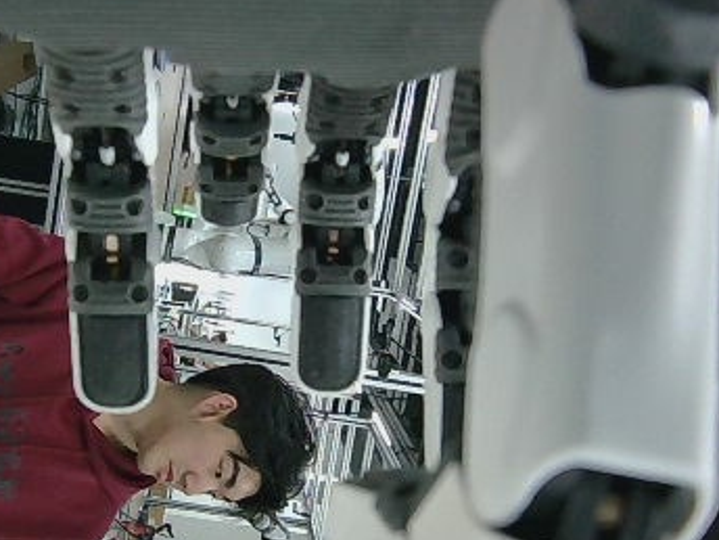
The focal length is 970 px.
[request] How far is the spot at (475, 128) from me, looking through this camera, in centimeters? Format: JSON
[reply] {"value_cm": 15.5}
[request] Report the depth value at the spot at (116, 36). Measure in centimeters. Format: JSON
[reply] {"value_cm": 10.4}
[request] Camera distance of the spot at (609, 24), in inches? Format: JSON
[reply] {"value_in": 3.3}
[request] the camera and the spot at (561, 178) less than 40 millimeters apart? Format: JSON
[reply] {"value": false}
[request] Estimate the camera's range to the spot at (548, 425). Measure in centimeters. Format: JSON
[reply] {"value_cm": 8.7}
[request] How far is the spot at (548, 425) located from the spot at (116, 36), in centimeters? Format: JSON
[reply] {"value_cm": 6.0}
